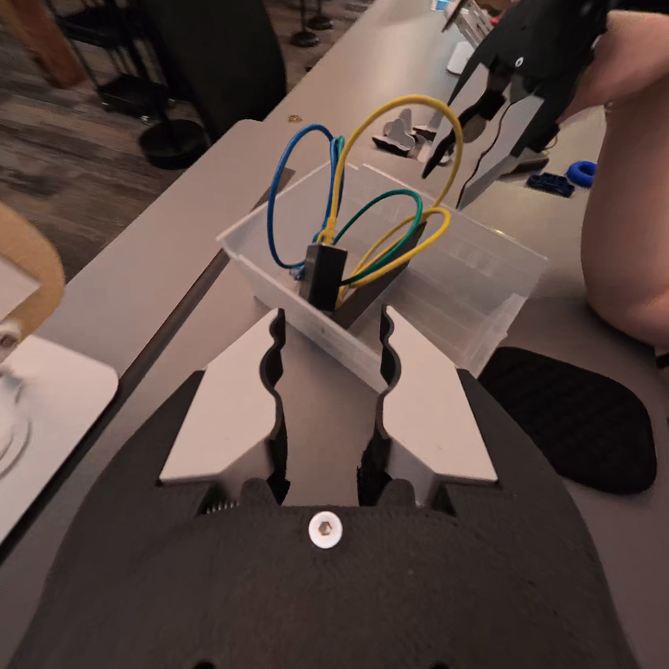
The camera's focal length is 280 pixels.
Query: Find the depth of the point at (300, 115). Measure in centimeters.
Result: 65.7
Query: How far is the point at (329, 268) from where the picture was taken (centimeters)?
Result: 23.4
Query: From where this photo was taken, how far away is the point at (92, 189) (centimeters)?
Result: 151.8
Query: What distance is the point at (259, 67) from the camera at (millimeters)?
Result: 770
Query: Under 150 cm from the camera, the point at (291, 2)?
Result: no
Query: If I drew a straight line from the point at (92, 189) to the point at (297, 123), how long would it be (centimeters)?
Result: 153.8
